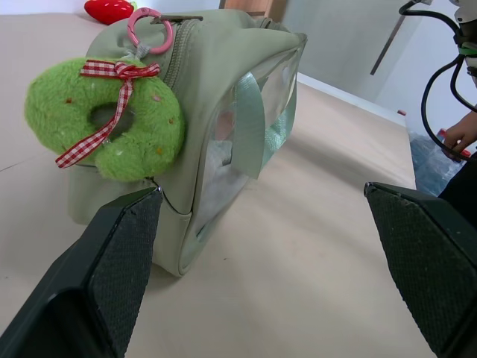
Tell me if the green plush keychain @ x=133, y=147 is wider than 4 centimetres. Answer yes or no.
yes
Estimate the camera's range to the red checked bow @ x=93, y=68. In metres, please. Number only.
0.125
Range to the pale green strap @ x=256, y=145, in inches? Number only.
7.9
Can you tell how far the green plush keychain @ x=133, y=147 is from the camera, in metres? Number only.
0.136
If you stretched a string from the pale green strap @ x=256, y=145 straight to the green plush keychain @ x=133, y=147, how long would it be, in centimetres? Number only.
8.9
